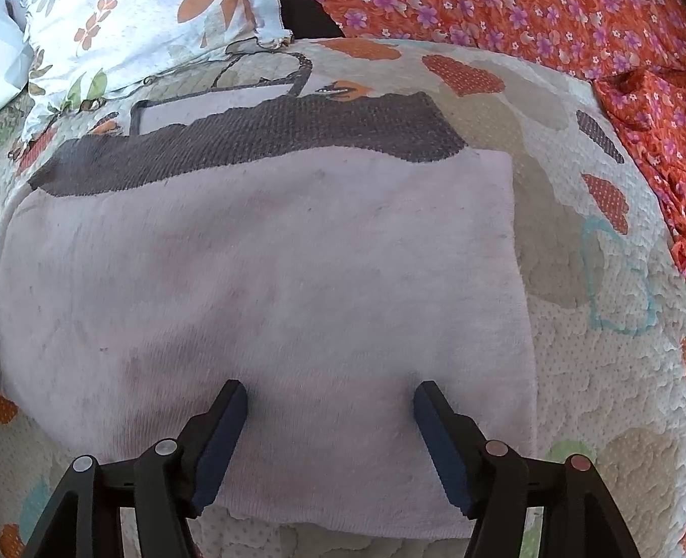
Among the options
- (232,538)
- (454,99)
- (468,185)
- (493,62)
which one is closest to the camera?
(232,538)

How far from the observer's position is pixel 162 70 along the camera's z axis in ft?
0.863

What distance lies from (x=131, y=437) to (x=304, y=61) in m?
0.326

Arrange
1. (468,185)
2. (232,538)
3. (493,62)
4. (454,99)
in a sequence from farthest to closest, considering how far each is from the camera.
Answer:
(493,62), (454,99), (468,185), (232,538)

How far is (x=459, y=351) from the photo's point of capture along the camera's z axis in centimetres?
11.8

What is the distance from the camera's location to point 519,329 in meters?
0.123

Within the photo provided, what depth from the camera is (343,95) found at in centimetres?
20.2

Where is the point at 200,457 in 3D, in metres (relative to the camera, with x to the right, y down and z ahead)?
(-0.035, 0.044, 0.062)

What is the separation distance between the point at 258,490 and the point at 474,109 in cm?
29.5

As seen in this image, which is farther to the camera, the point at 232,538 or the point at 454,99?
the point at 454,99

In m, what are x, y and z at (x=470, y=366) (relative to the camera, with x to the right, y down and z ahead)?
(0.052, 0.035, 0.116)

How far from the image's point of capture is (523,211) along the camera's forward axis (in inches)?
6.97

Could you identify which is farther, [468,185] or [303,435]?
[468,185]

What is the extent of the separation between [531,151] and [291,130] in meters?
0.186

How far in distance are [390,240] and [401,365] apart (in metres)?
0.054

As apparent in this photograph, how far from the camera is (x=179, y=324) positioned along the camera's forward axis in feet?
0.361

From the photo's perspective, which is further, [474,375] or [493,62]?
[493,62]

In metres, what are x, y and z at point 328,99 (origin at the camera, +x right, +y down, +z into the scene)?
(-0.009, -0.128, 0.194)

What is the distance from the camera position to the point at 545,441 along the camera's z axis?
0.112 metres

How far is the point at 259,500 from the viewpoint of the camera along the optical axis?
0.094 m

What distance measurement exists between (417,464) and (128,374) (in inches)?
4.72

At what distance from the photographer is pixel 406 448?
0.103m

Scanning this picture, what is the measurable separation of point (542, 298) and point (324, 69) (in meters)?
0.261
